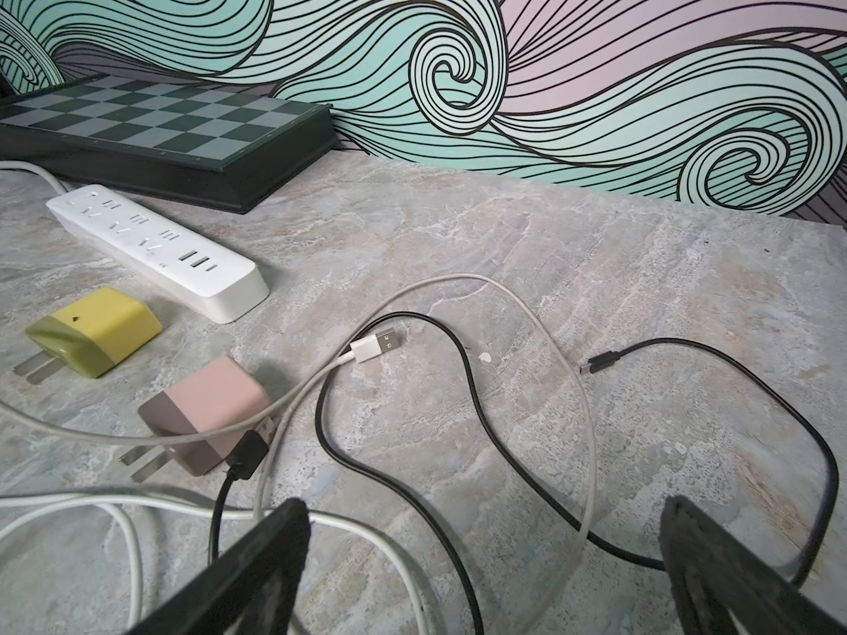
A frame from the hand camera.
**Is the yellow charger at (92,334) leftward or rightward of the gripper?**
Left

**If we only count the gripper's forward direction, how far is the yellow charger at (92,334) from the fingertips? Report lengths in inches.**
4.7 in

